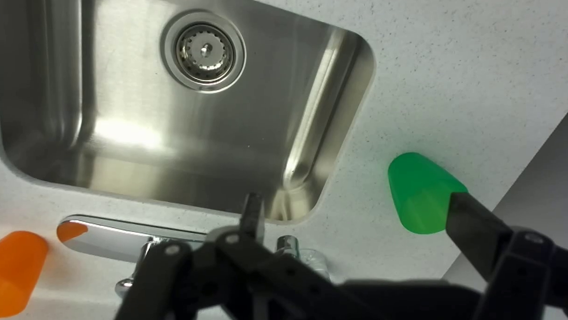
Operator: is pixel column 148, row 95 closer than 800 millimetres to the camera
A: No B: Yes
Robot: B
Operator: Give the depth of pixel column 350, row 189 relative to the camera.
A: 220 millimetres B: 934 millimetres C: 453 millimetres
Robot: C
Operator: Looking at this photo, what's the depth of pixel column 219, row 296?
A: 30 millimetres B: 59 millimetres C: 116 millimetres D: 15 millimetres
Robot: C
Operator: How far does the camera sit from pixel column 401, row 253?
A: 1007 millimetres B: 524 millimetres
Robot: B
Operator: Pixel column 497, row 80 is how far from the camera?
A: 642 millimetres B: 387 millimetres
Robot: B
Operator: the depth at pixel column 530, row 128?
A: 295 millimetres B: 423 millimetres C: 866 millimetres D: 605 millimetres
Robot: B
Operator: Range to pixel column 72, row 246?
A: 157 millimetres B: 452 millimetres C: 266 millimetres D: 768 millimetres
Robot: B
